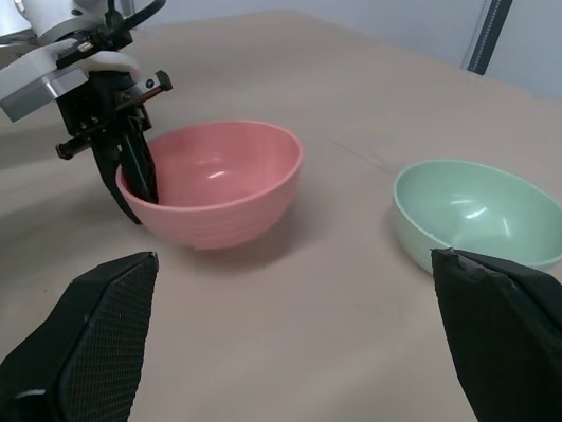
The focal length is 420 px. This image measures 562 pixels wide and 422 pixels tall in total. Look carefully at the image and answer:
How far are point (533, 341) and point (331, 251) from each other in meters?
0.280

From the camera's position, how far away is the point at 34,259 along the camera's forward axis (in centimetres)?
31.2

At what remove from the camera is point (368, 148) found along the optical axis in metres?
0.492

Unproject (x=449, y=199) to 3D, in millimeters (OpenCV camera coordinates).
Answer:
(144, -10, 369)

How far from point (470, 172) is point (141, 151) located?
0.893 ft

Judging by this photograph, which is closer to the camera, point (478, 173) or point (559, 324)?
point (559, 324)

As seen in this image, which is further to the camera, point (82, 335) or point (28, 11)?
point (28, 11)

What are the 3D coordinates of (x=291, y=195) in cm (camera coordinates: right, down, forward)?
(0.7, -1.1, 30.4)

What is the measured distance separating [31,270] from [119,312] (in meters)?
0.280

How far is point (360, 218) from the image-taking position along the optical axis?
1.261ft

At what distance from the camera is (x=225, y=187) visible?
0.360 m

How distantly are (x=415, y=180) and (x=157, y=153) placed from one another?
0.213 m

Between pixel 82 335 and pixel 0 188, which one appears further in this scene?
pixel 0 188

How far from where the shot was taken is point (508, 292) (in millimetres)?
72

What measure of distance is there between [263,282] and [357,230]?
10.6cm

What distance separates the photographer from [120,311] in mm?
75

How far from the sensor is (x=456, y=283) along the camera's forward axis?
0.089m

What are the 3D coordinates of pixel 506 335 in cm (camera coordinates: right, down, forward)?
(3.7, 2.1, 7.1)

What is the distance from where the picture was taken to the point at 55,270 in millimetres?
306

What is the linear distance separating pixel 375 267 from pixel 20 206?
31.0 cm

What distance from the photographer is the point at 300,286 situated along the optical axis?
1.017ft
